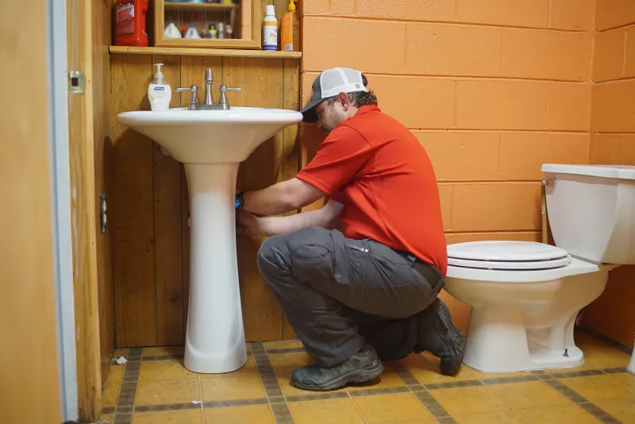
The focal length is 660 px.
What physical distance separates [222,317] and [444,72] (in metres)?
1.22

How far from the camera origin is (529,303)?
2184 millimetres

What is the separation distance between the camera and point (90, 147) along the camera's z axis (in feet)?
5.47

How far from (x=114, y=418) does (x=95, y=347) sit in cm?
24

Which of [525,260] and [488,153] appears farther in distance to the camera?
[488,153]

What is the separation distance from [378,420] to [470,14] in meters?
1.53

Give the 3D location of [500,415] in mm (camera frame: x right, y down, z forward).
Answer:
(523, 582, 1891)

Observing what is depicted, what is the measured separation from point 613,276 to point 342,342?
1.20 meters

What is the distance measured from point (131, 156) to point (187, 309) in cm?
59

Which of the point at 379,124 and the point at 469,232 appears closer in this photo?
the point at 379,124

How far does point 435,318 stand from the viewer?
7.19 feet

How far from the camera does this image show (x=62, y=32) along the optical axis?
155cm

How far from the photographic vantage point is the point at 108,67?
2252mm

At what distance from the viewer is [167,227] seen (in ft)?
7.89

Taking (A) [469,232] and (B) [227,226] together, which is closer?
(B) [227,226]

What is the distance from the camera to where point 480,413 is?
190cm

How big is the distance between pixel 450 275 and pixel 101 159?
3.89 ft

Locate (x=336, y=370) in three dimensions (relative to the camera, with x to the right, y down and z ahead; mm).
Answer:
(60, 492, 2053)

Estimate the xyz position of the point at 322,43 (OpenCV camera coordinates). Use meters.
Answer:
(0.02, -0.60, 2.37)

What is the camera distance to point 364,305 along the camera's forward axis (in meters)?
2.02

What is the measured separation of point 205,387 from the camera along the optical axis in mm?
2070
